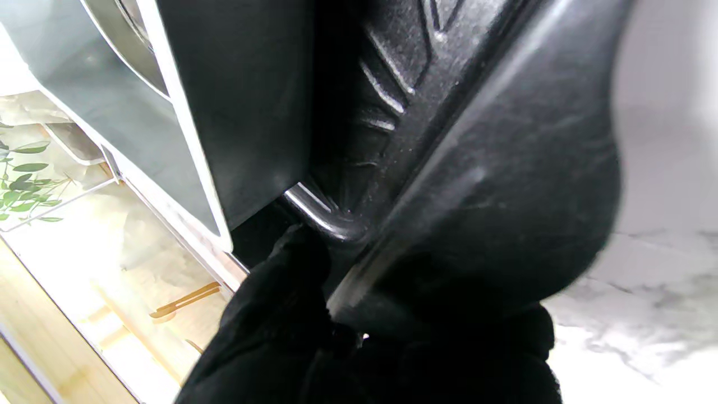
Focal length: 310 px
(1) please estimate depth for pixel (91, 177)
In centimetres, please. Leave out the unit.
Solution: 73.6
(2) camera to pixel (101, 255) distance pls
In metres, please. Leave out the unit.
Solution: 0.653
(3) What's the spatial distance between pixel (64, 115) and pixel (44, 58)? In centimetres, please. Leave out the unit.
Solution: 79.3
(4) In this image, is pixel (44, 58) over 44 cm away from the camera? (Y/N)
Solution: N
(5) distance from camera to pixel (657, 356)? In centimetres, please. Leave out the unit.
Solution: 11.7
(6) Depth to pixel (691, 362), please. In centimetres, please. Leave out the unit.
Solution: 11.0
